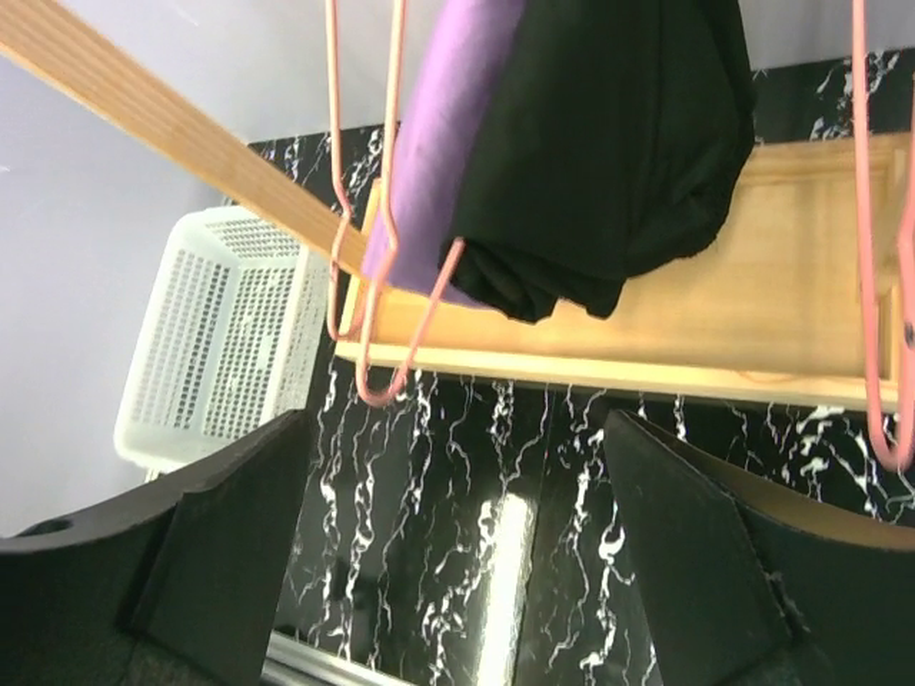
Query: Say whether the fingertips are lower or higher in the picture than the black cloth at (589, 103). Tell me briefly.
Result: The fingertips are lower in the picture.
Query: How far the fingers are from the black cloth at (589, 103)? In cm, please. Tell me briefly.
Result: About 25.5 centimeters from the black cloth at (589, 103).
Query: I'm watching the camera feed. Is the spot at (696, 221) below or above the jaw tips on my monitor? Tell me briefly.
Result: The spot at (696, 221) appears above the jaw tips in the picture.
